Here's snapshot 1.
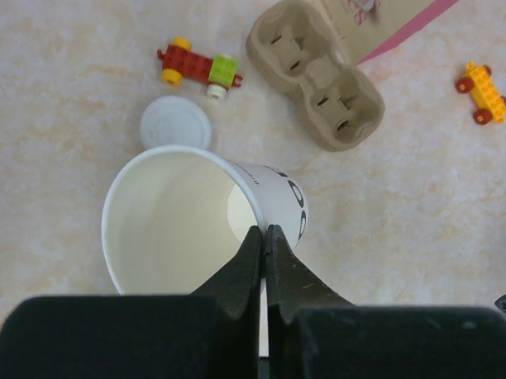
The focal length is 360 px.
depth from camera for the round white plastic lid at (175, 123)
Roughly 48.6 cm.
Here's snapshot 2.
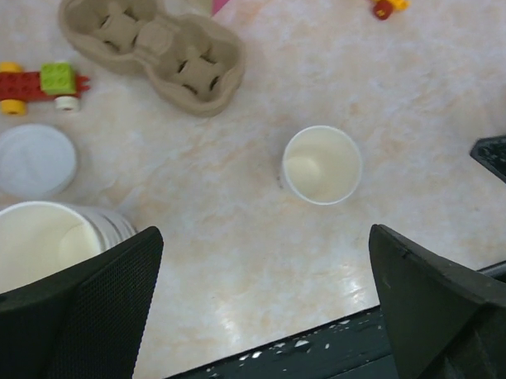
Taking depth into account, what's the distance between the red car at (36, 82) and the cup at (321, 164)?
roughly 37.7 cm
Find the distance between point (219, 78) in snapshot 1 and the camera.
It's 48.0 cm away.
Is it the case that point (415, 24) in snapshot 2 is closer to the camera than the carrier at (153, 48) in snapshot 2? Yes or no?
No.
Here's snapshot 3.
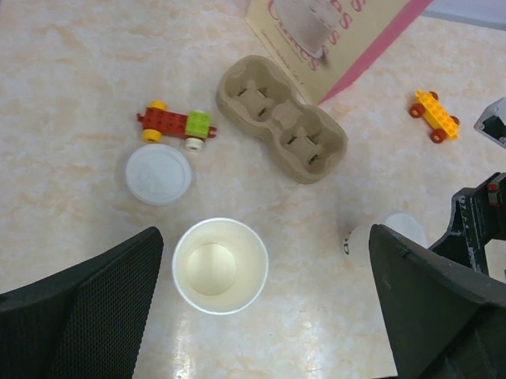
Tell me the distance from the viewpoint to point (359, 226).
Somewhere near 60.6 cm.
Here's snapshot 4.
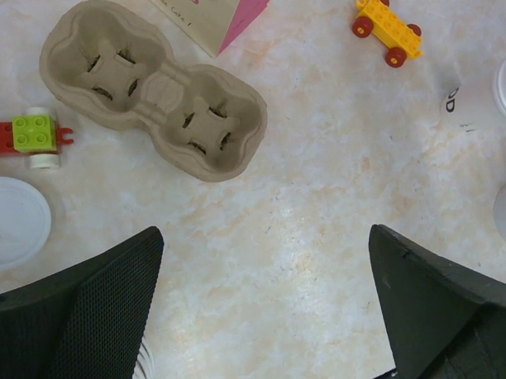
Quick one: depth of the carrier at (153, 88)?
The carrier at (153, 88) sits about 34.3 cm away.
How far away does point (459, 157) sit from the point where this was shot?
Approximately 52.9 cm.
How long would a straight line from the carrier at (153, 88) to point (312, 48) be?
They're about 24.4 cm apart.
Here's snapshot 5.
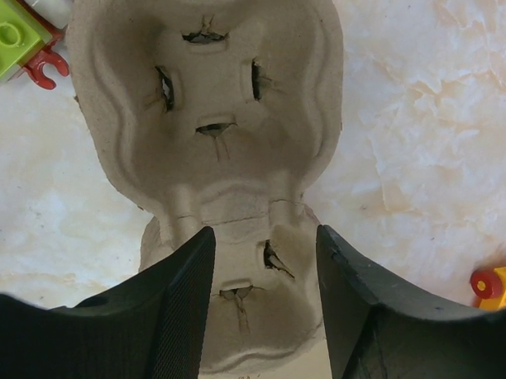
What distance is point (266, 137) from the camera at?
18.8 cm.
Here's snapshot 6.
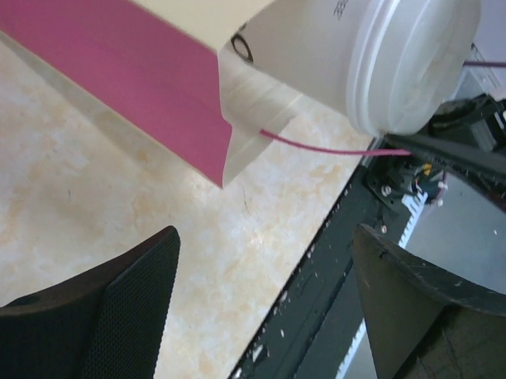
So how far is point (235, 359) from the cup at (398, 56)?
Just about 33.4 cm.
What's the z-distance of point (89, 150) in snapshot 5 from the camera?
It's about 22.0 cm away.
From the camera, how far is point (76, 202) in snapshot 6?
Estimated at 31.7 cm.
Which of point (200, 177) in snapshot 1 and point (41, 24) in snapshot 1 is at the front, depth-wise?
Point (200, 177) in snapshot 1.
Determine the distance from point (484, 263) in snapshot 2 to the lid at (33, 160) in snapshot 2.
The distance is about 63.1 cm.
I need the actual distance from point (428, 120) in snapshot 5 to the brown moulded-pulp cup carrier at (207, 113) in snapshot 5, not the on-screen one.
I get 17.7 cm.
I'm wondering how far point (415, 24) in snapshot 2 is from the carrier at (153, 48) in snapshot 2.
It comes to 40.4 cm.
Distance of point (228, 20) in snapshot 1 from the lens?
Its depth is about 53.7 cm.
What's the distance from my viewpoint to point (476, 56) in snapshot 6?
It's roughly 65.0 cm from the lens.
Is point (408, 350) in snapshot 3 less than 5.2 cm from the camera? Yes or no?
No.
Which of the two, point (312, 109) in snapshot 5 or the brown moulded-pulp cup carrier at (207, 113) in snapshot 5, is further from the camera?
I'd go with the brown moulded-pulp cup carrier at (207, 113) in snapshot 5.
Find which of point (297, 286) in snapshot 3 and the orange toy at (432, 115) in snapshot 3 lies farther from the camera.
The orange toy at (432, 115) in snapshot 3 sits farther back.
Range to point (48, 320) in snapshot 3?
Point (48, 320) in snapshot 3 sits about 7.3 cm away.
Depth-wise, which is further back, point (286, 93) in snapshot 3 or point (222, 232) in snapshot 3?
My answer is point (286, 93) in snapshot 3.
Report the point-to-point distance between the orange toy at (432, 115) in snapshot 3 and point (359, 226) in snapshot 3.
approx 26.8 cm
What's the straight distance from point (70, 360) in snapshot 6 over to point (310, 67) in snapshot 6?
14.3 cm or so.
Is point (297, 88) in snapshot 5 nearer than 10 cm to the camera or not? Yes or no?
No.
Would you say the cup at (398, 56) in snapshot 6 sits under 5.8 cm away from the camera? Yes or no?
No.
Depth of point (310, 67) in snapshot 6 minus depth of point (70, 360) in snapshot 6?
About 9.4 cm.
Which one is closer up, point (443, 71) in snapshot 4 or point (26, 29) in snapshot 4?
Point (26, 29) in snapshot 4 sits closer.
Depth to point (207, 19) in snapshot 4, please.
It's roughly 38.5 cm from the lens.
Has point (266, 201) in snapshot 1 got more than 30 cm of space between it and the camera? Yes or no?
No.
